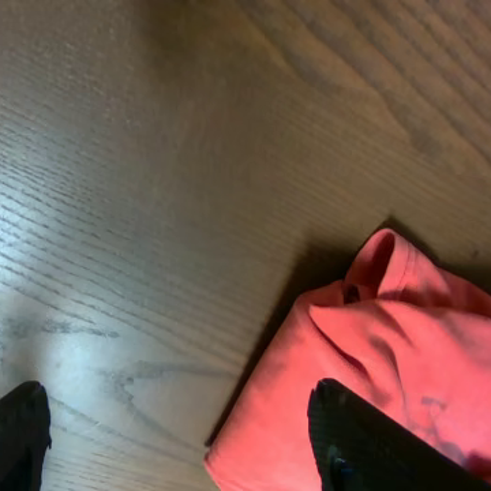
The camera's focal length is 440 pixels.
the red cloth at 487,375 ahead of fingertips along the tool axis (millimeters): 133
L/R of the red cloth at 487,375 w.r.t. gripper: right
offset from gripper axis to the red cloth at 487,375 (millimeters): 186 right; 114 down
